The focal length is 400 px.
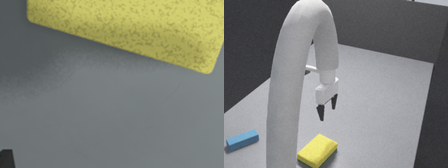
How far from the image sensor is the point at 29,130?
33.5cm

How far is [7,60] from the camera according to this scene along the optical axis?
299 millimetres

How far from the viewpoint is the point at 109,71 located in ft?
0.914

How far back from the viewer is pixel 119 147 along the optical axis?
0.317m

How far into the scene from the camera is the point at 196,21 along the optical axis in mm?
209

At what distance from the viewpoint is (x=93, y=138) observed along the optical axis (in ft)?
1.047

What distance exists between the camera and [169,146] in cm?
30.1

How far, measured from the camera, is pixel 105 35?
230 millimetres

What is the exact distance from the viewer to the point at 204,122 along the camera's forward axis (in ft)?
0.918
